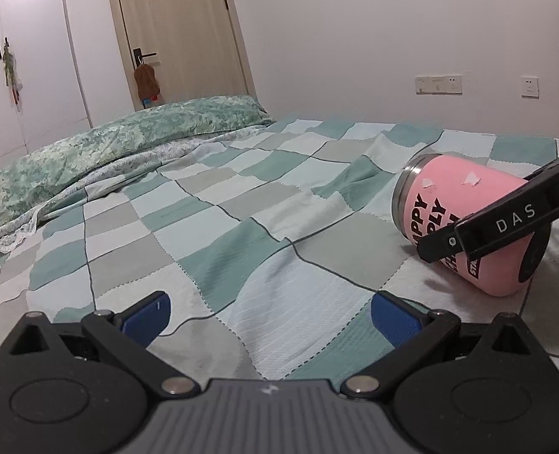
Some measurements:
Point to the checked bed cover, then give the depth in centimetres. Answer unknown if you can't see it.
(230,238), 34.2 cm
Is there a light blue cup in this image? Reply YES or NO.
NO
